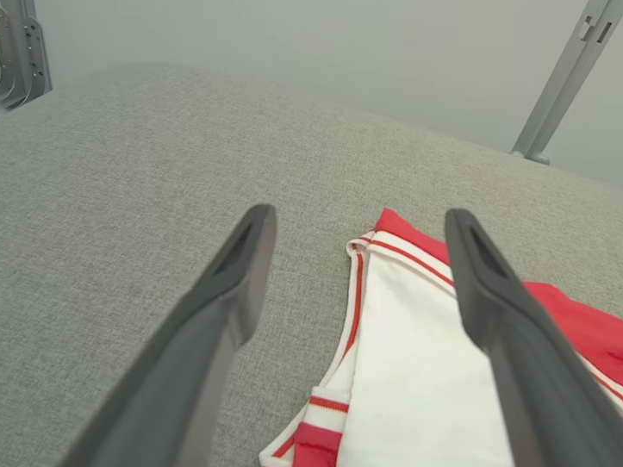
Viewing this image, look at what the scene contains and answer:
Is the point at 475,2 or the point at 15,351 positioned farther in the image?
the point at 475,2

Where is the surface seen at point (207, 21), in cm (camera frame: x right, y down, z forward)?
(-17.9, -36.6, 71.2)

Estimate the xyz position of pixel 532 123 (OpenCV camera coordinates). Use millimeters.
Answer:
(403, -199, 717)

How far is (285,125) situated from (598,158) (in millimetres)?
668

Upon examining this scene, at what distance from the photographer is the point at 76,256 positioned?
0.811 ft

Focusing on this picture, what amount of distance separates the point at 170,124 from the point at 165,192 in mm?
95

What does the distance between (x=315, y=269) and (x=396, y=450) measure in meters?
0.112

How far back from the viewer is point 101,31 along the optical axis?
2.492ft

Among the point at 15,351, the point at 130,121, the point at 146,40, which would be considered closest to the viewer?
the point at 15,351

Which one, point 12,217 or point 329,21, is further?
point 329,21

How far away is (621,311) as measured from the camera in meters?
0.279

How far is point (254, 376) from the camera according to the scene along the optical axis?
0.699 ft

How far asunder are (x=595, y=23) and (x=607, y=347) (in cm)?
61.8

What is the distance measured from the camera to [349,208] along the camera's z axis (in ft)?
1.024

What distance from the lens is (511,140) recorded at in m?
0.744

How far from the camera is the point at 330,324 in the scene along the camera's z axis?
23.8 cm

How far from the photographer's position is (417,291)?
0.232 metres

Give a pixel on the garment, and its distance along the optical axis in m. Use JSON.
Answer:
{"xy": [426, 384], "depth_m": 0.205}
